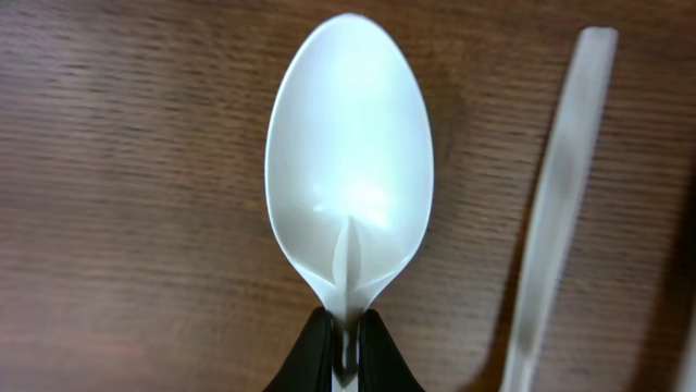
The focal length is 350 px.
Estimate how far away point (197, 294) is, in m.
0.100
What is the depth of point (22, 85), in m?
0.085
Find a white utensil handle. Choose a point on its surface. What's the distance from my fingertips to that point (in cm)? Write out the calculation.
Where the fingertips would meet: at (343, 324), depth ≈ 9.5 cm
White utensil handle: at (561, 183), depth ≈ 9.2 cm
Forward = object depth − fingertip depth = 9.2 − 9.5 = -0.3 cm
Right of the fingertips ≈ 5.7 cm
Down from the fingertips ≈ -3.8 cm
Total distance = √(forward² + right² + down²) = √((-0.3)² + 5.7² + (-3.8)²) = 6.9 cm
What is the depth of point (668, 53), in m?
0.084
